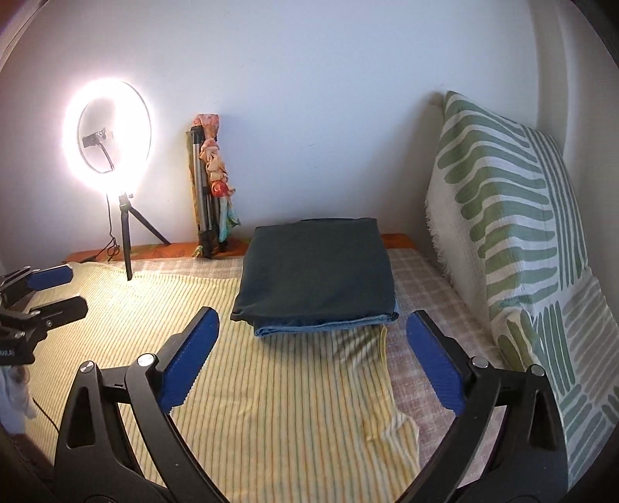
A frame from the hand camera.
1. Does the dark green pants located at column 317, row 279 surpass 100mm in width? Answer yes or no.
yes
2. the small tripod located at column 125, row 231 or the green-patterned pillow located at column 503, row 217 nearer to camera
the green-patterned pillow
